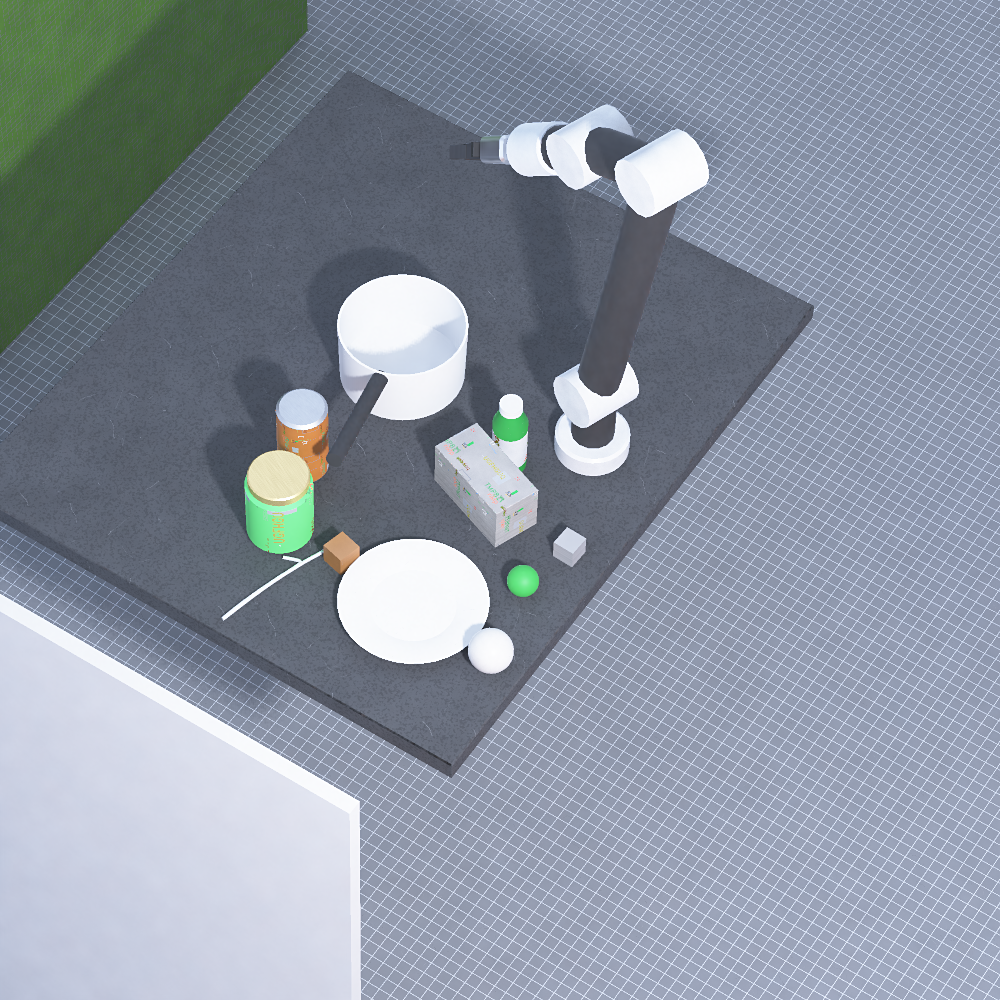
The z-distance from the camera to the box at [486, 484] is 4.7 m.
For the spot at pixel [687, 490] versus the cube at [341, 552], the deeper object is the spot at pixel [687, 490].
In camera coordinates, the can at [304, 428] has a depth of 4.7 m.
